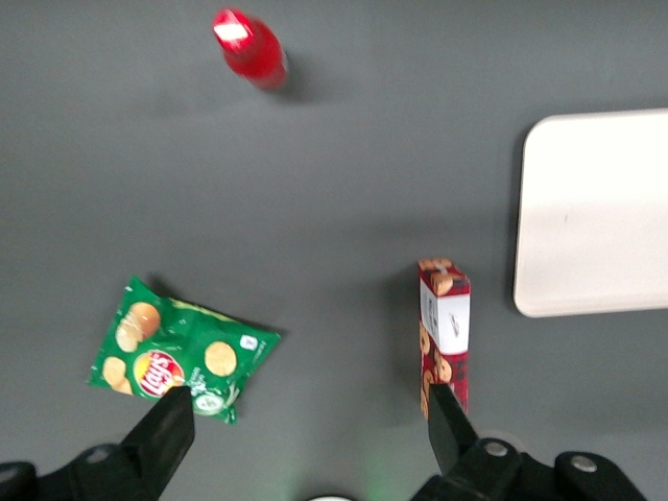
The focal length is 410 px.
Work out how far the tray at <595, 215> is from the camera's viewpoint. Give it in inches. 21.0
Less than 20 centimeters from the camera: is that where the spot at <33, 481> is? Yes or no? yes
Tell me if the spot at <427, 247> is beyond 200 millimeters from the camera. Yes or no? yes
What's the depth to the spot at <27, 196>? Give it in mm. 505
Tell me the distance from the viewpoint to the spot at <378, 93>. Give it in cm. 48.3
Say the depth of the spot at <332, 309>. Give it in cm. 56.5
